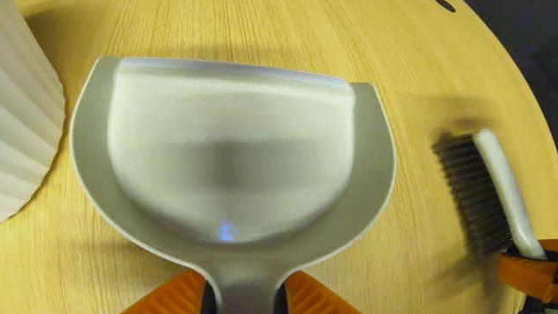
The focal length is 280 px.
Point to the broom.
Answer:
(489, 189)

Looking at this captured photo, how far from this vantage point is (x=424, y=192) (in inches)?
7.65

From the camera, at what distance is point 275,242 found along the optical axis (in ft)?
0.46

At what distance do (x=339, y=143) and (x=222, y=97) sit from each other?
0.08m

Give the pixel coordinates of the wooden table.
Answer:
[249, 1]

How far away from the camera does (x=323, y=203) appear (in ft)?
0.52

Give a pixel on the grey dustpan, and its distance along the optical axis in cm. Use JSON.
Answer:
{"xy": [232, 157], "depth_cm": 15.5}

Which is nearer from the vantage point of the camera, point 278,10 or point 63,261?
point 63,261

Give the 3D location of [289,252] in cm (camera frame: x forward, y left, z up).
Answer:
(13.2, -0.7, -5.4)

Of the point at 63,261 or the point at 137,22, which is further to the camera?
the point at 137,22

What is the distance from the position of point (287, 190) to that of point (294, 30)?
0.511ft

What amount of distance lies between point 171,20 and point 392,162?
20.5cm

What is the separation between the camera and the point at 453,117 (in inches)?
8.96

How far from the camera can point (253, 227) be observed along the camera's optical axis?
14.5 cm

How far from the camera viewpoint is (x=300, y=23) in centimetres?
22.0

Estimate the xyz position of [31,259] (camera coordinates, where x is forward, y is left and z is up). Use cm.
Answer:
(11.8, 16.1, -8.1)

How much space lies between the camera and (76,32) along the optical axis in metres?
0.17

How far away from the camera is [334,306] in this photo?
9.4 cm

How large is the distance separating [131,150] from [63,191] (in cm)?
6.3
